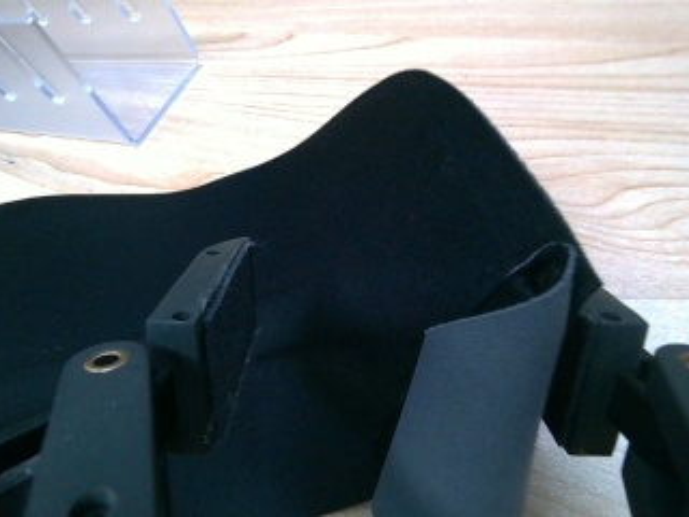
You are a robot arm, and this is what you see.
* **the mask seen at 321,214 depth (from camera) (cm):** 16.8
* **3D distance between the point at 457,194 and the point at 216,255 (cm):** 7.4
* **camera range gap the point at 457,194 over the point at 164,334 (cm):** 6.7
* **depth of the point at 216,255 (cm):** 9.5
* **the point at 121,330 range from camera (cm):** 16.5
